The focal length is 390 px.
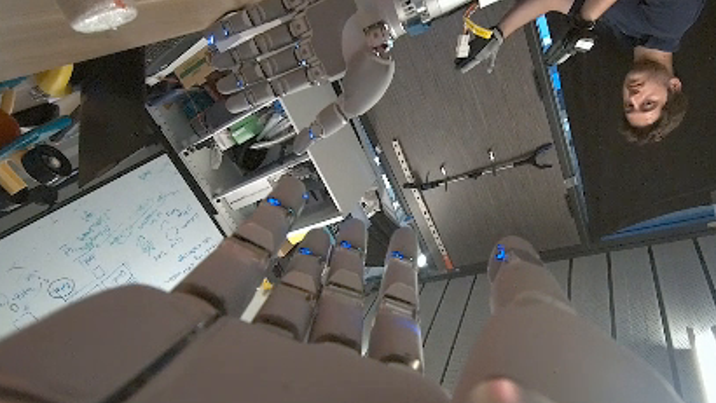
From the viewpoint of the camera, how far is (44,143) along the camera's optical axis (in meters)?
0.731

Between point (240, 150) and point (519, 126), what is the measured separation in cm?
141.8

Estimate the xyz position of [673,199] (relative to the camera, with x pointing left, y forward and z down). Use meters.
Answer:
(-1.458, 1.610, -0.012)

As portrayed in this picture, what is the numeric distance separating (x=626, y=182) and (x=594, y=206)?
170 mm

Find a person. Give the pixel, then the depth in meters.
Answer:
(631, 14), 1.172 meters

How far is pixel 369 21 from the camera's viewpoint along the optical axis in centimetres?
35.4

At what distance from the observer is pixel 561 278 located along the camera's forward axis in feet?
5.953

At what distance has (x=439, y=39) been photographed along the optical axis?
69.49 inches

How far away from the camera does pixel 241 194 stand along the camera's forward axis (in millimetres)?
2235

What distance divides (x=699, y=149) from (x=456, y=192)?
1081 millimetres

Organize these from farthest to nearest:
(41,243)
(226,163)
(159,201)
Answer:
(226,163) → (159,201) → (41,243)

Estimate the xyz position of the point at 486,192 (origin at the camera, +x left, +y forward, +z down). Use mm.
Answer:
(-676, 1954, -39)

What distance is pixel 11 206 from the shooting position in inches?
29.07

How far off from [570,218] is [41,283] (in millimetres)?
2281

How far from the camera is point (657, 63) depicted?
3.886 ft

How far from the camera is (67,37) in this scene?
556mm

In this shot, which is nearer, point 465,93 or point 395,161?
point 465,93

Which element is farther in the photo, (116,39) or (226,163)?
(226,163)
